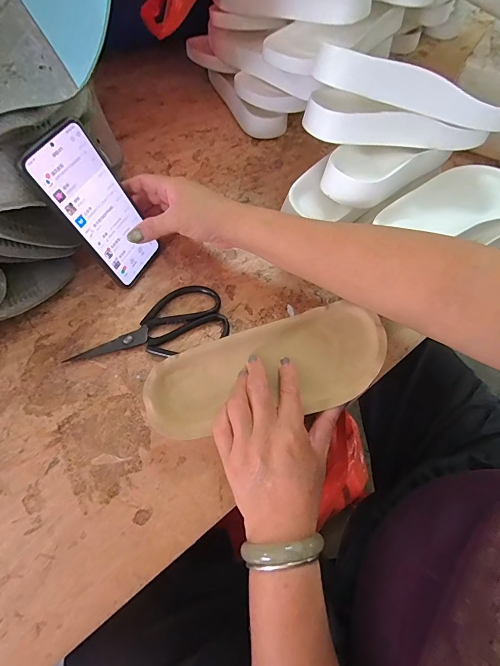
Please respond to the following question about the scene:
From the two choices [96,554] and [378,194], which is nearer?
[96,554]

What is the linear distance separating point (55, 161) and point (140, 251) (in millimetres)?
124

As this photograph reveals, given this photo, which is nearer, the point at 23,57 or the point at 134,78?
the point at 23,57

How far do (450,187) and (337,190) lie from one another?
0.552 feet

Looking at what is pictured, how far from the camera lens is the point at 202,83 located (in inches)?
24.37

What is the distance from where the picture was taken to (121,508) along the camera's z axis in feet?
1.063

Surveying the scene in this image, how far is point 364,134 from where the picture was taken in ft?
1.361

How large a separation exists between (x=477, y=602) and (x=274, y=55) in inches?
22.43

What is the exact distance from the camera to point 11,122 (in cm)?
31.0

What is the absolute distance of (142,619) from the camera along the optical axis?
39.6cm

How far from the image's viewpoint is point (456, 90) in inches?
14.97

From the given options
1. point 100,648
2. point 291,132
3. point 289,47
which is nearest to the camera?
point 100,648

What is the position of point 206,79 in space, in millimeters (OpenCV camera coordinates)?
(-75, -438, 622)

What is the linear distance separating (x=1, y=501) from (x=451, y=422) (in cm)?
53.7

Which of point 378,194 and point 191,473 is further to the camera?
point 378,194

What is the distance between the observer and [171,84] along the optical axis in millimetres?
618

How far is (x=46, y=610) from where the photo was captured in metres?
0.290

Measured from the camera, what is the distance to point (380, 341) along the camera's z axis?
37.1cm

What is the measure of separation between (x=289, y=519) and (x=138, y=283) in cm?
30.2

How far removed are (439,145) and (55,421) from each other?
530 millimetres

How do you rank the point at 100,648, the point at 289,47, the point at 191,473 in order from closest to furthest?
1. the point at 191,473
2. the point at 100,648
3. the point at 289,47

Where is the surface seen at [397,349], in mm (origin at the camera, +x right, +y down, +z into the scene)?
(166, 19, 406)

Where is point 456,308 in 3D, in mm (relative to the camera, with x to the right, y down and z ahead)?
(171, -20, 297)
